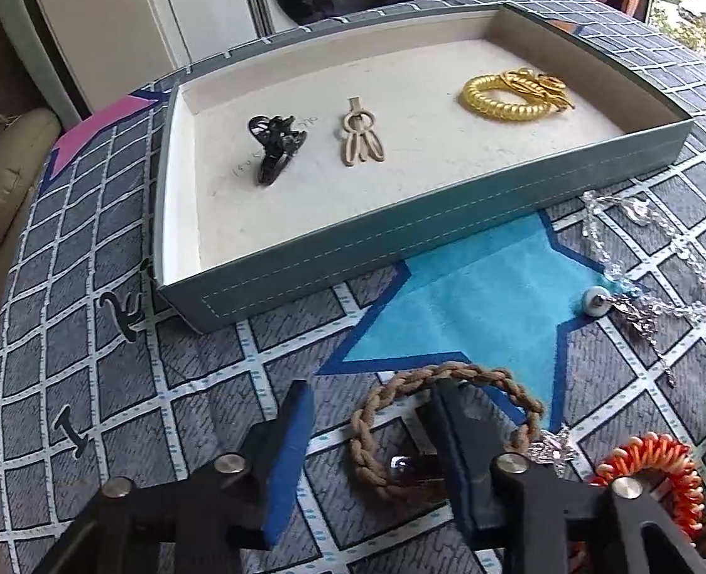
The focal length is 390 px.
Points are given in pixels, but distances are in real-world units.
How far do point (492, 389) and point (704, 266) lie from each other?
5.22 inches

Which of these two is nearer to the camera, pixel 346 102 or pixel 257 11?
pixel 346 102

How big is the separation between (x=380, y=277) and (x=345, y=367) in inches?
1.60

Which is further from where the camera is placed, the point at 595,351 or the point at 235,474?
the point at 595,351

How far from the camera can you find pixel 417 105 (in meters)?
0.22

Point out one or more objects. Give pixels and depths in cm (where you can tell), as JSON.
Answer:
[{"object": "beige clip", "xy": [361, 141], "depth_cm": 20.3}, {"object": "teal tray", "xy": [430, 238], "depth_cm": 15.3}, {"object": "brown braided bracelet", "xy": [449, 369]}, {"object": "gold coil tie", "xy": [512, 97]}]

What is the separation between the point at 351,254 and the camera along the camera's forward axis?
14.3 cm

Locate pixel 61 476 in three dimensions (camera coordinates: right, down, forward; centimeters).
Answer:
(-13.7, 8.7, 12.6)

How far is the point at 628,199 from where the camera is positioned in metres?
0.16

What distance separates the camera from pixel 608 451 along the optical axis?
10.3cm

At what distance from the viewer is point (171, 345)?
0.503ft

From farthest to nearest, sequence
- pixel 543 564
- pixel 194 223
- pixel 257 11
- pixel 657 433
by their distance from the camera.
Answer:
pixel 257 11 > pixel 194 223 > pixel 657 433 > pixel 543 564

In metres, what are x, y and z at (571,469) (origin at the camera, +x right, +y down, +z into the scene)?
(0.072, 0.061, 0.104)

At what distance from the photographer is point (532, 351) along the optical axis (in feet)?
0.42

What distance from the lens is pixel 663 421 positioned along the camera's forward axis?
0.338ft

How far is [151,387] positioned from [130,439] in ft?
0.08

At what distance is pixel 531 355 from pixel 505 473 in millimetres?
68

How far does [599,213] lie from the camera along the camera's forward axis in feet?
0.53
